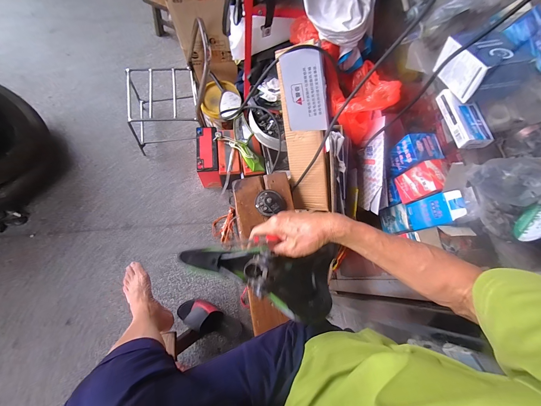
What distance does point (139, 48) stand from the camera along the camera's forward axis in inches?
48.25

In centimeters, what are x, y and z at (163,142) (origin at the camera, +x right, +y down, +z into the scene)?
(-48.4, -27.2, 106.0)

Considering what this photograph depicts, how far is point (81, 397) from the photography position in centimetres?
27.6

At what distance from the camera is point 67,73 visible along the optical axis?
1181 mm

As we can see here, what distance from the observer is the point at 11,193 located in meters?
0.904

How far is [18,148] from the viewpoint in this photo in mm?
906

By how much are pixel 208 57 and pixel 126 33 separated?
91.7 centimetres

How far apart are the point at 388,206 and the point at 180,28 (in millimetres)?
912

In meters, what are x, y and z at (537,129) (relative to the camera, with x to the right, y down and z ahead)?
(0.413, -0.113, 0.363)

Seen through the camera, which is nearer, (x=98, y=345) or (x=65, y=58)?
(x=98, y=345)

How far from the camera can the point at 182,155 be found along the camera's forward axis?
40.97 inches

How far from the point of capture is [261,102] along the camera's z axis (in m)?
0.762

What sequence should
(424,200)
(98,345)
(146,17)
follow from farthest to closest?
1. (146,17)
2. (98,345)
3. (424,200)

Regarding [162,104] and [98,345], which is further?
[162,104]

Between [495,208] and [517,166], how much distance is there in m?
0.069

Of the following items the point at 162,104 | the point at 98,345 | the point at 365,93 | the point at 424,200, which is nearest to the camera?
the point at 424,200

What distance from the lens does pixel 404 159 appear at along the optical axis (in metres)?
0.494

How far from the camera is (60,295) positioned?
0.836 meters

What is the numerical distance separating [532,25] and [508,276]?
0.408 m

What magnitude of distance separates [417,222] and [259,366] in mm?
403

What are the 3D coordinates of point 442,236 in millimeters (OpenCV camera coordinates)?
(308, 60, 420)

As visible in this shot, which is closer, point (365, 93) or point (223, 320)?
point (365, 93)

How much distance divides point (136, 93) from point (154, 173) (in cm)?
37.7
